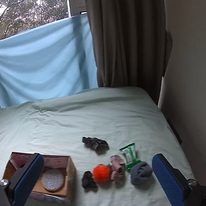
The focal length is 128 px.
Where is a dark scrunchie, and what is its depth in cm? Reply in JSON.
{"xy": [95, 142], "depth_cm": 58.2}
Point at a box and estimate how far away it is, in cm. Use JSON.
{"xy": [70, 176], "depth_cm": 44.8}
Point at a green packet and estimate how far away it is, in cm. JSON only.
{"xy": [129, 153], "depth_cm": 51.8}
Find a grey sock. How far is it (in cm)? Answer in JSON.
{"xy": [140, 172], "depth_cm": 41.2}
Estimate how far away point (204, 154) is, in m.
0.534
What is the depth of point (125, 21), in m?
0.674
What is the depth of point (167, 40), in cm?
69.0
